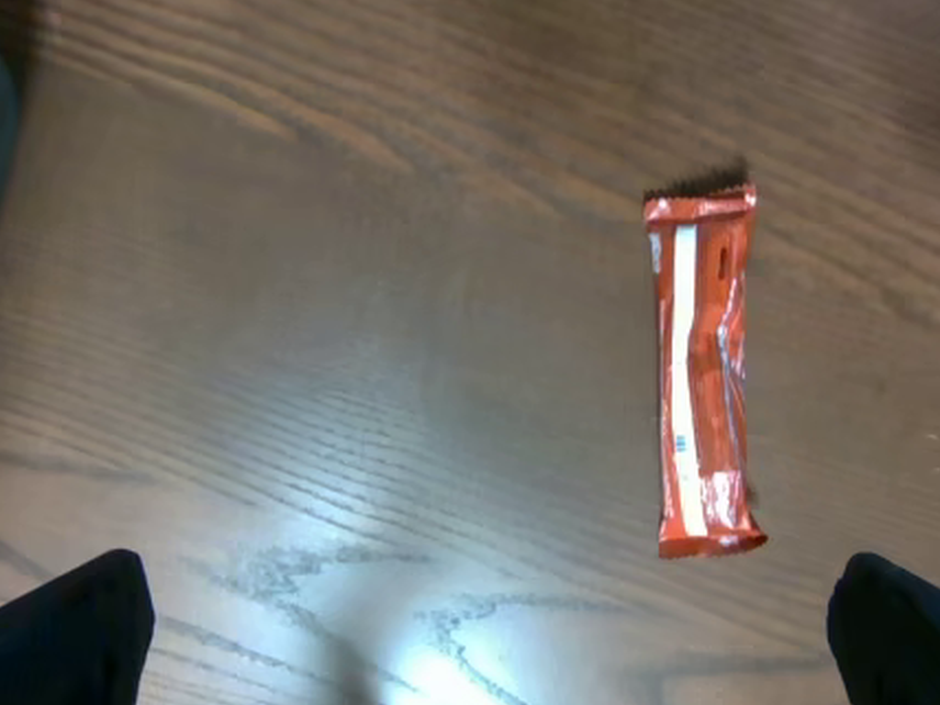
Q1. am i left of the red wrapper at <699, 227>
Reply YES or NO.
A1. YES

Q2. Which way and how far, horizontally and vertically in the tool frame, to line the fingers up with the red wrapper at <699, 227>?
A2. Move 0.101m to the right and 0.030m down.

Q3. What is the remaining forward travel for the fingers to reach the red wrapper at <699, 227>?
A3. 0.261m in the pointing direction.

